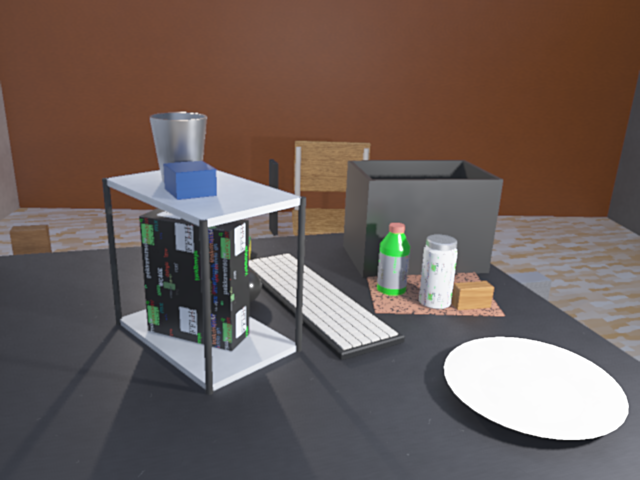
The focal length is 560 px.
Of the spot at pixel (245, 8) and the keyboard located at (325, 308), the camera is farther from the spot at pixel (245, 8).
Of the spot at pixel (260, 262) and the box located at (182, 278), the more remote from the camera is the spot at pixel (260, 262).
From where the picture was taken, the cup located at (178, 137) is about 0.87 metres away.
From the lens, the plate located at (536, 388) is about 0.86 metres away.
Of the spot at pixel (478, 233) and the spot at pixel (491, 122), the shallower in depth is the spot at pixel (478, 233).
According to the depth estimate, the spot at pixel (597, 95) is 4.55 metres from the camera.
